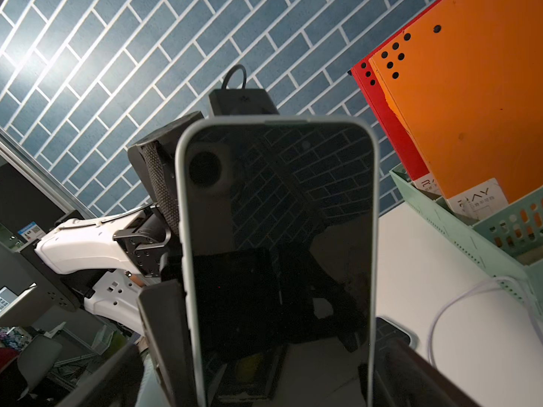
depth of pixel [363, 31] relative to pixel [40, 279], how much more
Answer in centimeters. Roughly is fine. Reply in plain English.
How much farther pixel [363, 31] is than pixel [40, 279] from the camera: 18 cm.
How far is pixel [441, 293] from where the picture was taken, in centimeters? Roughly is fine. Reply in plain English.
The picture puts pixel [441, 293] at a depth of 39 cm.
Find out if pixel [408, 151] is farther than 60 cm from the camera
no
